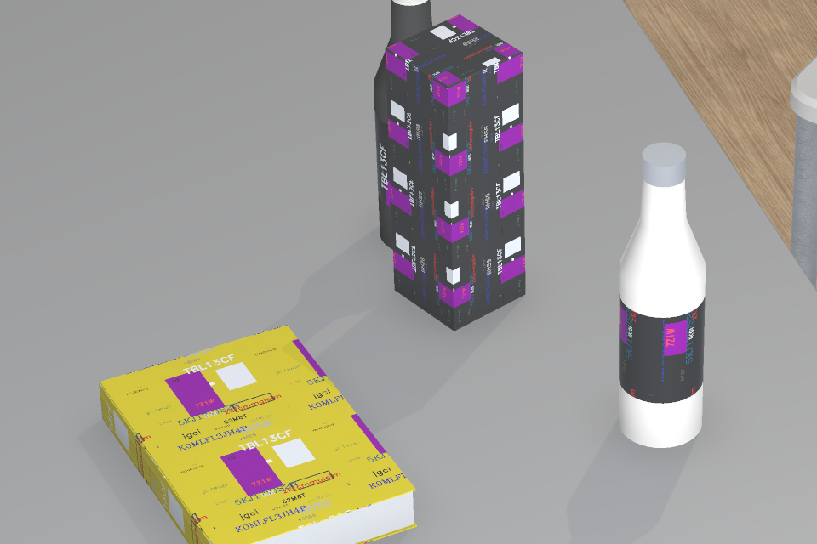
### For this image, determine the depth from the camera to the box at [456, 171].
8.6 ft

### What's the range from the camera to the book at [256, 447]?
8.3 ft

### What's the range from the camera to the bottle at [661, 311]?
8.2 ft

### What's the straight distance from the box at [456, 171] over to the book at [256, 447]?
0.8 ft

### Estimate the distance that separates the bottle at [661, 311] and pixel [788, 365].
0.6 ft

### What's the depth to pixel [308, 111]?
9.7 ft

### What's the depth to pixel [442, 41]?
8.6 ft

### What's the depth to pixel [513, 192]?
8.8 ft

